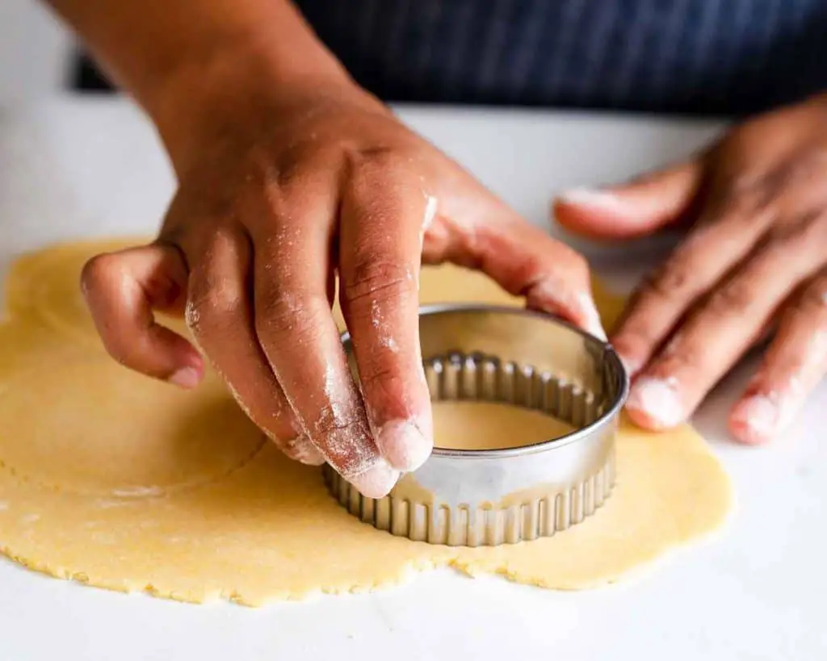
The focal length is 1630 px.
- the metal cookie cutter at pixel (514,471) est. width: 7.7 cm.
- longest extent of the cutter rim: 7.1 cm.
- point-to-point distance the metal cookie cutter at pixel (514,471)–the cutter rim at pixel (542,444): 1.0 cm.
- camera-to-metal cookie cutter at pixel (514,471) distance: 39.4 cm.
